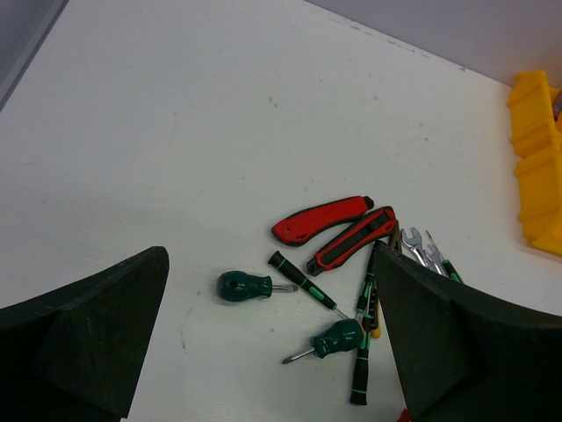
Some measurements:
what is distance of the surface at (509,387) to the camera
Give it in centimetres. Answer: 6 cm
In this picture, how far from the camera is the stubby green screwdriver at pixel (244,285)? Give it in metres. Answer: 0.36 m
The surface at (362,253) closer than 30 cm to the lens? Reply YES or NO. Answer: NO
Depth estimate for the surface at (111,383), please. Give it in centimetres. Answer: 10 cm
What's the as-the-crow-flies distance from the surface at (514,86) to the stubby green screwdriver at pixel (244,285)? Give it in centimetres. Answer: 68 cm
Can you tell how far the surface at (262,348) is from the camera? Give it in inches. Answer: 15 in
